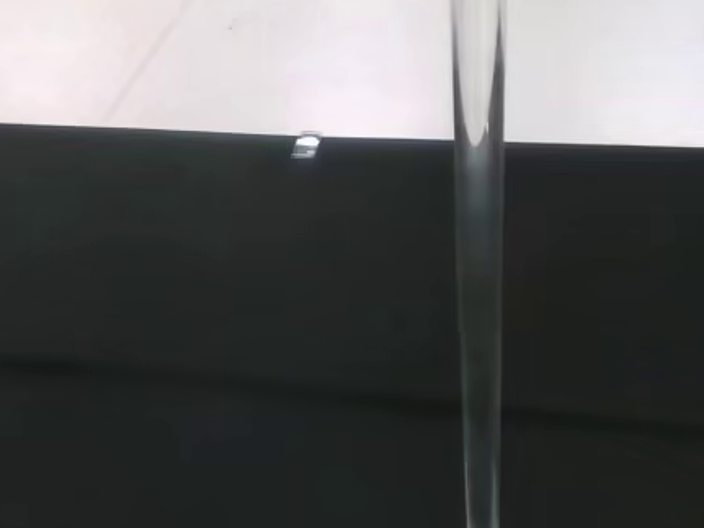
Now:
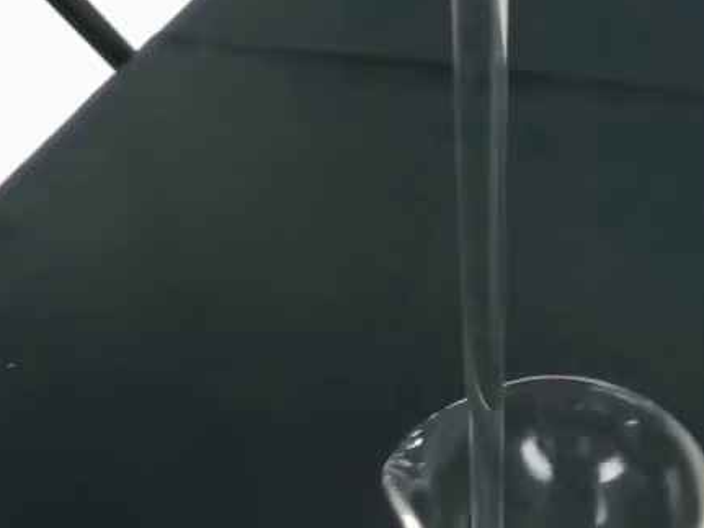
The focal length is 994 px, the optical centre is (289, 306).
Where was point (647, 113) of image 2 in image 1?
[139, 388]
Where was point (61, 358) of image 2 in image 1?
out of view
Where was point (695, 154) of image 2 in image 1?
[167, 416]
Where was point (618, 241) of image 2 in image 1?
[117, 483]
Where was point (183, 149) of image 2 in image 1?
out of view
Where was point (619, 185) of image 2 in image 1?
[120, 442]
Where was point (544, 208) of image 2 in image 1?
[70, 463]
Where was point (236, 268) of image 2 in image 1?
out of view
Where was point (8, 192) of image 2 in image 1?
out of view
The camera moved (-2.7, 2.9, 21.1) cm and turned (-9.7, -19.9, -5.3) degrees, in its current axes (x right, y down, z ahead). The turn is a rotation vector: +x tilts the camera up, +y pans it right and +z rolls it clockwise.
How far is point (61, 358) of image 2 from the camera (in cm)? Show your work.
Same point in image 1: out of view, so can't triangulate
Depth by eye ≈ 43.2 cm
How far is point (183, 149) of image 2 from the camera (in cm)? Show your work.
Same point in image 1: out of view, so can't triangulate
Depth by eye ≈ 51.8 cm
